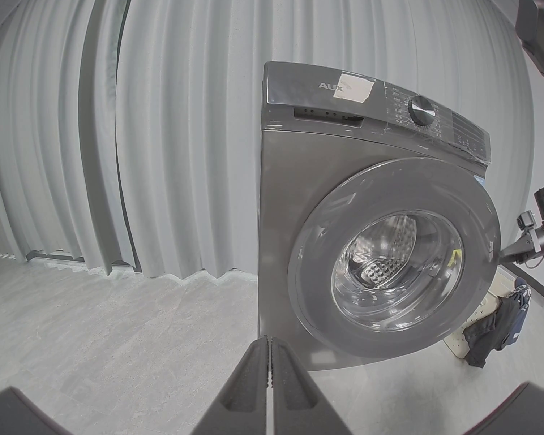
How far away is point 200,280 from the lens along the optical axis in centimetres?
101.7

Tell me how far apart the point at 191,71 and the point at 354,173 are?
32.91 inches

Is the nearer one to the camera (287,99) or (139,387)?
(287,99)

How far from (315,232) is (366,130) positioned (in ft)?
0.664

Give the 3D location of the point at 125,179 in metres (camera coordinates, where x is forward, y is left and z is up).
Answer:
(0.787, 0.717, 0.206)

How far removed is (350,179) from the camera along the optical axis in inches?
11.83

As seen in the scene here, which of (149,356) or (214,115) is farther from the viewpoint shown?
(214,115)

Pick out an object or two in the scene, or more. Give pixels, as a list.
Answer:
- clothes (498, 324)

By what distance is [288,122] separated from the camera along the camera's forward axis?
29.7 centimetres

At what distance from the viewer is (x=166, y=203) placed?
853mm

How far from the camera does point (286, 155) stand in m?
0.315

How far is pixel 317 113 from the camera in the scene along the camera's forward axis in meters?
0.291

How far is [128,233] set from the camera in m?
0.917

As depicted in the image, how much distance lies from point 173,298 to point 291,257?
0.813 meters

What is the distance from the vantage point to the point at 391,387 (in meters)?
0.436

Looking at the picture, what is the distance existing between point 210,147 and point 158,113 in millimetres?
288

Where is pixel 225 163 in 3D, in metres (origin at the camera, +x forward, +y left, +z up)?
(0.884, 0.219, 0.260)

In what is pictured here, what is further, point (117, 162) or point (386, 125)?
point (117, 162)
